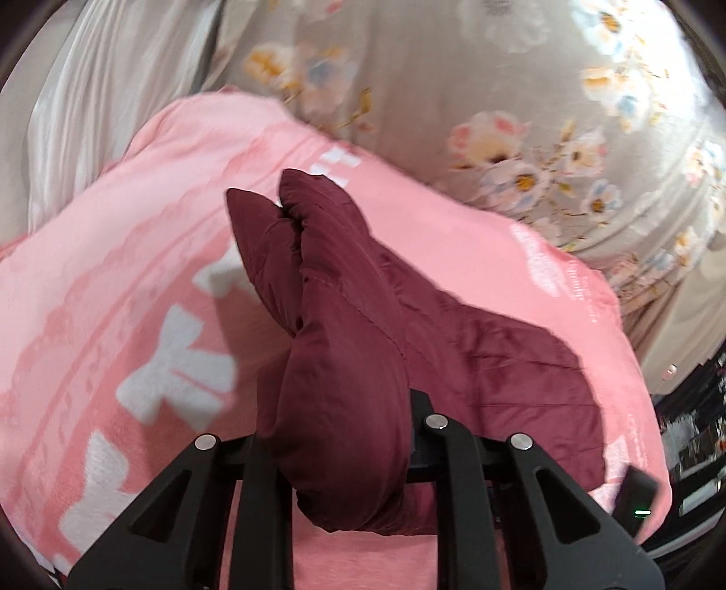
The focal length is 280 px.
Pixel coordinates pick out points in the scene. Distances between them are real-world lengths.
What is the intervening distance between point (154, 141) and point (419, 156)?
0.625 metres

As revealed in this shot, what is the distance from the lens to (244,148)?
447 mm

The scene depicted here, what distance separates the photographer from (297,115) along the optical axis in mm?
617

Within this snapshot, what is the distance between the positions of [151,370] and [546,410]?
39.7 cm

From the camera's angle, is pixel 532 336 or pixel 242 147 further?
pixel 242 147

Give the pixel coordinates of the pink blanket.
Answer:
(114, 295)

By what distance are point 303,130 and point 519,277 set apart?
24.49 inches

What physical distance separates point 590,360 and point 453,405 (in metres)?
0.476

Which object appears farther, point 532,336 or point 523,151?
point 523,151

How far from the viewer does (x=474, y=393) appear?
24.8cm

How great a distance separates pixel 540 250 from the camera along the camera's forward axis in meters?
0.721

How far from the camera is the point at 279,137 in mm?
502

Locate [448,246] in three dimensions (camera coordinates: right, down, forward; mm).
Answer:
(166, -94, 523)

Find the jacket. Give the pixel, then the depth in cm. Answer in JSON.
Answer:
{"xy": [522, 363], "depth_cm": 28.5}

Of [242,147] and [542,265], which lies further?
[542,265]

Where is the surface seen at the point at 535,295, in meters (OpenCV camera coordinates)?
(0.374, 0.003, 0.524)

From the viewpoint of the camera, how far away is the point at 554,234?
750 millimetres

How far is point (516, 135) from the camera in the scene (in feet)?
1.716

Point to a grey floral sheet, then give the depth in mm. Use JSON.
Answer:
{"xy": [499, 91], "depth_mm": 445}

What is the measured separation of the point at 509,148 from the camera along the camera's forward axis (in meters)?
0.556
